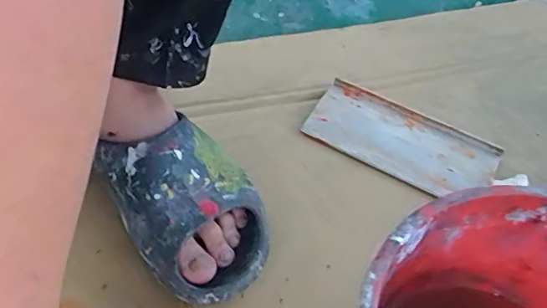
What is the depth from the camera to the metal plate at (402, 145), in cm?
54.3
